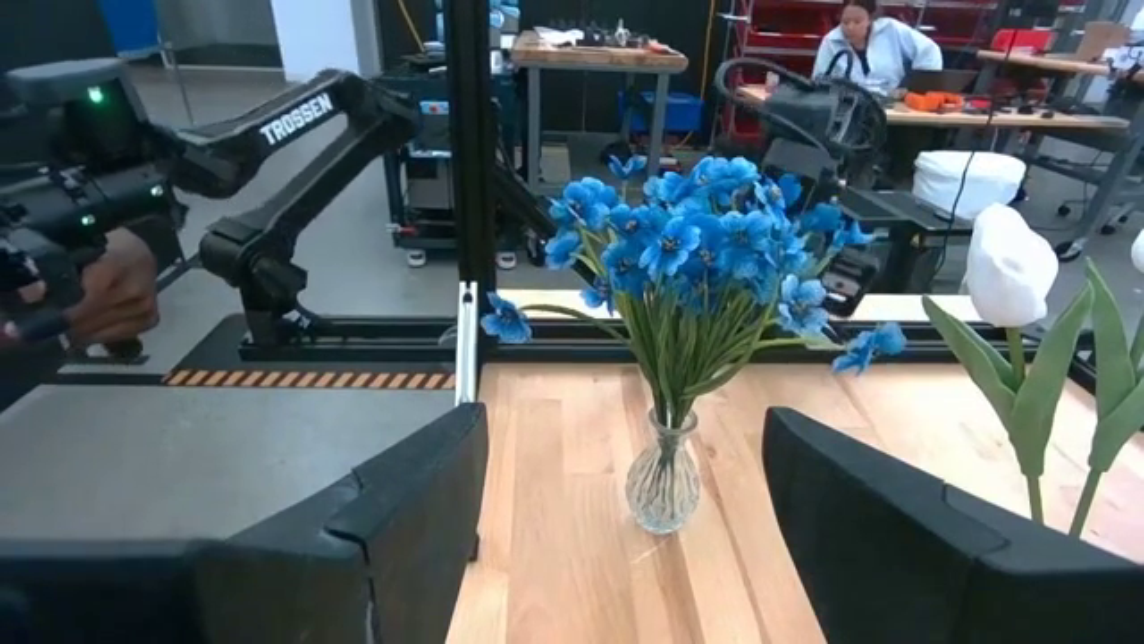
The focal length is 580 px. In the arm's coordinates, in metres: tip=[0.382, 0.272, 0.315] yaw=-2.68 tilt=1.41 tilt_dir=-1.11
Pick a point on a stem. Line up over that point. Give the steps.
Stem: at (1094, 473)
Going straight down, the gripper lands: below the picture
Offset right in the picture ≈ 0.249 m
Offset up in the picture ≈ 0.131 m
Picture right, in the arm's axes = (cos(yaw), sin(yaw)) = (cos(-2.68), sin(-2.68)) = (-0.895, -0.445)
Picture up, in the arm's axes = (-sin(yaw), cos(yaw)) = (0.445, -0.895)
Move = offset right × picture right + offset up × picture up = 0.249 × (-0.895, -0.445) + 0.131 × (0.445, -0.895) = (-0.165, -0.228) m
Goal = tip + move = (0.382, 0.272) + (-0.165, -0.228) = (0.217, 0.044) m
Length of the move = √((-0.165)² + (-0.228)²) = 0.281 m
Lined up before moving (within 0.02 m)? 0.281 ≥ 0.02, so no
